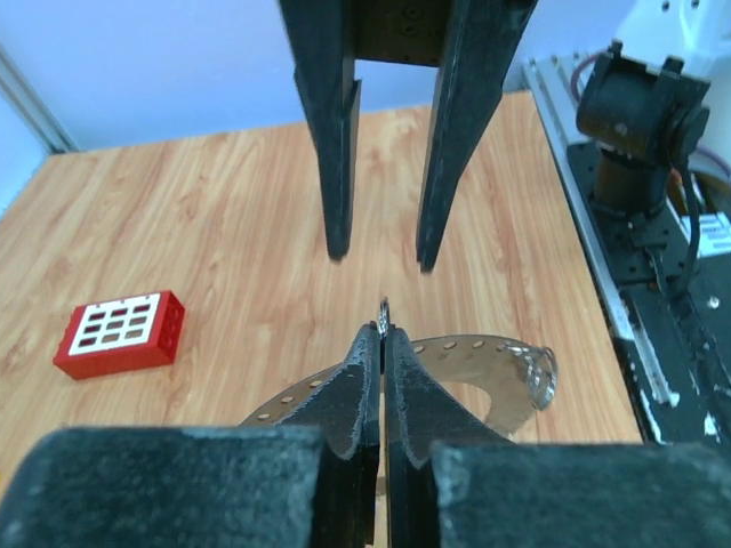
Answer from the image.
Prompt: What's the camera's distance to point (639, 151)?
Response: about 37.2 centimeters

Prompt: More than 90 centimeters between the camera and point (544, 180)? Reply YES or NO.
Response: NO

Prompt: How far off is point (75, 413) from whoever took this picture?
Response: about 43.8 centimeters

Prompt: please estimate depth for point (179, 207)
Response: about 61.1 centimeters

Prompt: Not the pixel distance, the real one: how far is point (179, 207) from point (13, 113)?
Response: about 35.4 centimeters

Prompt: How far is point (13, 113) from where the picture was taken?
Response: about 74.3 centimeters

